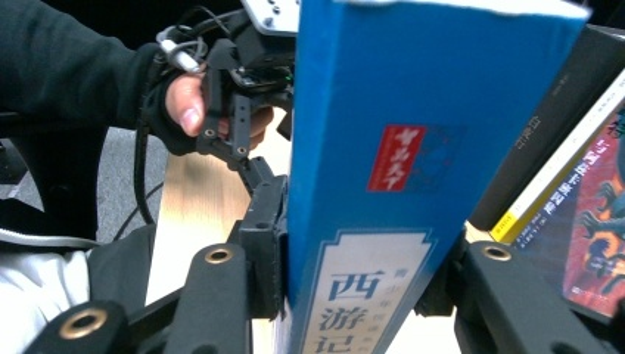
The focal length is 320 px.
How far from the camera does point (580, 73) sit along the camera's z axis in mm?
257

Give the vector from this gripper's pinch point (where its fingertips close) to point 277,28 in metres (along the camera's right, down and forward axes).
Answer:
(-0.028, -0.090, 0.067)

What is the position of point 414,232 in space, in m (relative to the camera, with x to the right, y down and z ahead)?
(0.020, 0.011, 0.063)

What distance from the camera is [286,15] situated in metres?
0.18

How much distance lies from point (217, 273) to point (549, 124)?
323 millimetres

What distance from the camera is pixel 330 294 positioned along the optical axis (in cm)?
7.3

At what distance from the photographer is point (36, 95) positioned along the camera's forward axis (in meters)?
0.31

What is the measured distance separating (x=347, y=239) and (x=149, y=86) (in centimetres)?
29.3

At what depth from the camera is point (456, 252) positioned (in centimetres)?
7.5

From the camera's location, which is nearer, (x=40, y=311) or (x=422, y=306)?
(x=422, y=306)

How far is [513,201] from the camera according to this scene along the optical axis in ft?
1.08

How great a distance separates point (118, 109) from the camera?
1.052ft

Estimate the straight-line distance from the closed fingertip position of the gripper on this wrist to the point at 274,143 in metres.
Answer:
0.32

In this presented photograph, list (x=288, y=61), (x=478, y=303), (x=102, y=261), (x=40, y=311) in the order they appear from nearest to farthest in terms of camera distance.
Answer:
1. (x=478, y=303)
2. (x=288, y=61)
3. (x=40, y=311)
4. (x=102, y=261)

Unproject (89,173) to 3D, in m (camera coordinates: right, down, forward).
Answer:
(-0.303, -0.005, 0.432)

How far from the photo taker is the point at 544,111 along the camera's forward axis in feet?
0.93

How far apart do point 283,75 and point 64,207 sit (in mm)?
401

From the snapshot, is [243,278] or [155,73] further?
[155,73]

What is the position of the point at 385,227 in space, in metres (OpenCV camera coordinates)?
(0.014, 0.010, 0.061)

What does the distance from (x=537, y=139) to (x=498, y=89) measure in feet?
1.01

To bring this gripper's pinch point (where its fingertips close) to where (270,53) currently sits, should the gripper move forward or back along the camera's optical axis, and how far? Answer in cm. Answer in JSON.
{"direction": "forward", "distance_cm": 8.5}

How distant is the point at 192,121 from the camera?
244 millimetres

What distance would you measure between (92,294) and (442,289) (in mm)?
353

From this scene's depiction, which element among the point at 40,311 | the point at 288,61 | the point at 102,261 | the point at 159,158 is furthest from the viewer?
the point at 159,158

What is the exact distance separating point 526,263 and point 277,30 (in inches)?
6.44

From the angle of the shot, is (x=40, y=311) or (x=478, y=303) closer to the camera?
(x=478, y=303)

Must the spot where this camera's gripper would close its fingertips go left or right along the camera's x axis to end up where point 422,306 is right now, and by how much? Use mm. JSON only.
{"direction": "right", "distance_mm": 20}
